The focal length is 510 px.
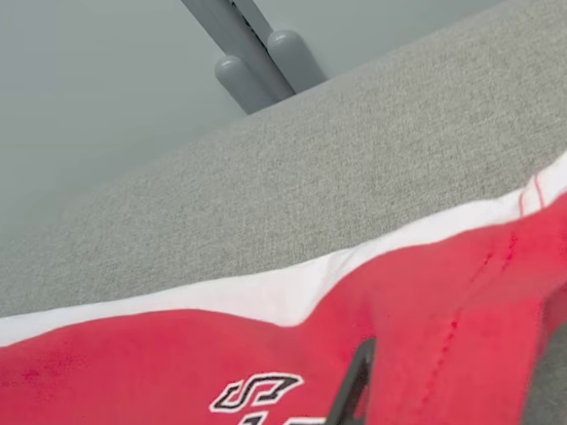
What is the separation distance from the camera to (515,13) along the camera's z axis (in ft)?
0.791

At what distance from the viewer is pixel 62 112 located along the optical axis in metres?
0.692

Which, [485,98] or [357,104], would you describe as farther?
[357,104]

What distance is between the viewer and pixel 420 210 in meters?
0.189

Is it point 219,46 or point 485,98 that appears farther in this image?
point 219,46

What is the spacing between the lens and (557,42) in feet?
0.687

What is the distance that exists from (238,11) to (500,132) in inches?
17.89

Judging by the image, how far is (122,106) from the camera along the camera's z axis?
680 mm

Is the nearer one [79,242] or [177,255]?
[177,255]

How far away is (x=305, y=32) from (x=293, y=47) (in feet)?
0.068

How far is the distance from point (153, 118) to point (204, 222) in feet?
1.509

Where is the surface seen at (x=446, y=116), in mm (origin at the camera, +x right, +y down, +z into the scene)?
(69, -41, 216)

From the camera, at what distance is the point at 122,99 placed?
671 millimetres

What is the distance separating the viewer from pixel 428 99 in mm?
231

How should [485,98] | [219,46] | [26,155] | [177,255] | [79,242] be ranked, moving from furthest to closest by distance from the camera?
[26,155]
[219,46]
[79,242]
[177,255]
[485,98]

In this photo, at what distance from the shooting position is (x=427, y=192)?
193mm

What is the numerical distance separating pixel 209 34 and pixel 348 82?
35.4cm

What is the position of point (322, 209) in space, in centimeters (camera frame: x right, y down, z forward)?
(1.6, -0.1, 22.0)

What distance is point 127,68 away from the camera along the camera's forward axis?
64.1 cm

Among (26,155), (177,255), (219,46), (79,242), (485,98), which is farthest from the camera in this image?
(26,155)

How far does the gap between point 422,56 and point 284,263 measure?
0.131 m

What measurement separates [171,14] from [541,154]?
0.496 meters

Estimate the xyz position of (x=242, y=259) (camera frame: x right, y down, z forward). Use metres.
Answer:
(-0.017, 0.021, 0.227)
